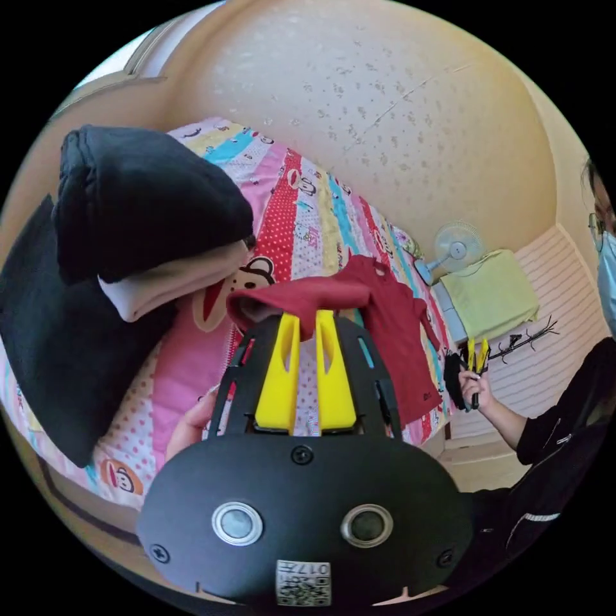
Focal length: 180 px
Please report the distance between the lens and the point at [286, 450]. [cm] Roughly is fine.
5 cm
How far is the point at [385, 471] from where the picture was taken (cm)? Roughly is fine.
4 cm
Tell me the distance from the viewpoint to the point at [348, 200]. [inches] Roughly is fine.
43 in
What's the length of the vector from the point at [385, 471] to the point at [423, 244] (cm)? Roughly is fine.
219 cm
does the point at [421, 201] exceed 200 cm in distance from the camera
no
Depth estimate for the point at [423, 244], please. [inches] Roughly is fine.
66 in
